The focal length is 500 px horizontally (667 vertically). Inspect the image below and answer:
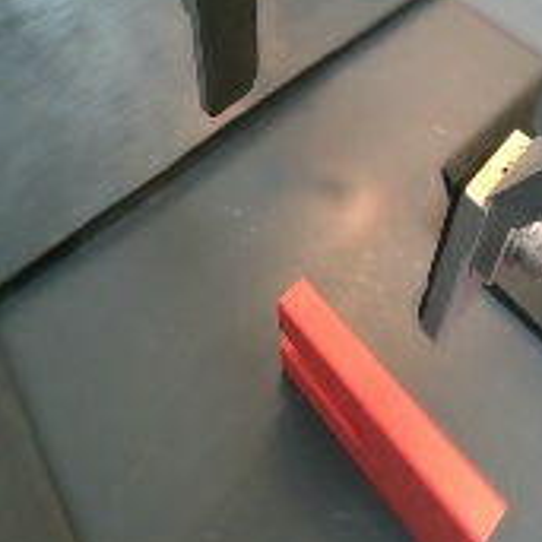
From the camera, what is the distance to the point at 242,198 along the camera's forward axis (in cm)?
29.0

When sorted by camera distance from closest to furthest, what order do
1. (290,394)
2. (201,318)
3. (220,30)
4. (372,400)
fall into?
(220,30)
(372,400)
(290,394)
(201,318)

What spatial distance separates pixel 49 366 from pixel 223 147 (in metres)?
0.139

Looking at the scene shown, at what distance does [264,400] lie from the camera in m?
0.227

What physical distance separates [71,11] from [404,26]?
0.229m

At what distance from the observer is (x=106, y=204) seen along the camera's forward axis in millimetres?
276

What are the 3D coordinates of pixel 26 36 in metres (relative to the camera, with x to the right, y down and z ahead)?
(-0.126, -0.091, 0.262)

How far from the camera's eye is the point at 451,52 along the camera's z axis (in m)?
0.350

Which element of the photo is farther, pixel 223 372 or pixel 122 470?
pixel 223 372

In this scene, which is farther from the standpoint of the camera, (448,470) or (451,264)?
(448,470)

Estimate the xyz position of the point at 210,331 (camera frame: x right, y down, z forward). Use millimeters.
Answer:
(-29, 22, 247)

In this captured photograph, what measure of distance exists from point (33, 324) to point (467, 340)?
0.708ft

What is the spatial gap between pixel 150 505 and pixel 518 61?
32.0cm

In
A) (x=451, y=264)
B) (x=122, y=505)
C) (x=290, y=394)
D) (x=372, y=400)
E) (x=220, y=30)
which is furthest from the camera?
(x=290, y=394)

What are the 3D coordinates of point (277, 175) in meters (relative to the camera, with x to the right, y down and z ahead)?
(0.004, -0.042, 0.297)

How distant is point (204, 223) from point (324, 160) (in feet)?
0.259

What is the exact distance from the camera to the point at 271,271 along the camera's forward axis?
26.3 cm

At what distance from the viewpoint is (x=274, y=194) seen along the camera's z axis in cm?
29.0

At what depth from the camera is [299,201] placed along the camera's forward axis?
0.287 meters

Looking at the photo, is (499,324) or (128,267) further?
(128,267)

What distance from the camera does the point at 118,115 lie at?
0.918 feet

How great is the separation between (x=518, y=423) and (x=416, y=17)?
251mm

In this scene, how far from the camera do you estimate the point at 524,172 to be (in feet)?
0.296
